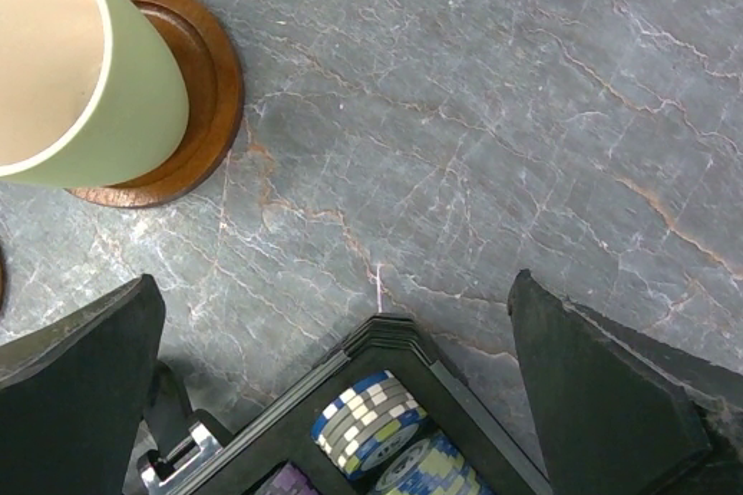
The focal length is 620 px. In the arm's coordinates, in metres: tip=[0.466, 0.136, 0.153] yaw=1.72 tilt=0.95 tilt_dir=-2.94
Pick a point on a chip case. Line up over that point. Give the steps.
Chip case: at (366, 448)
Going straight down, the gripper lands at: (358, 275)
Gap right in the picture ~ 0.006 m
Gap up in the picture ~ -0.062 m
Picture right, in the arm's axes = (cos(yaw), sin(yaw)) = (cos(1.72), sin(1.72)) = (-0.149, 0.989)
Picture up, in the arm's axes = (-sin(yaw), cos(yaw)) = (-0.989, -0.149)
Move = gap right * picture right + gap up * picture up = 0.006 * (-0.149, 0.989) + (-0.062) * (-0.989, -0.149) = (0.060, 0.015) m
Goal = tip + move = (0.466, 0.136) + (0.060, 0.015) = (0.526, 0.151) m
Length of the move = sqrt(0.060**2 + 0.015**2) = 0.062 m
Lined up before moving (within 0.02 m)? 0.062 >= 0.02, so no
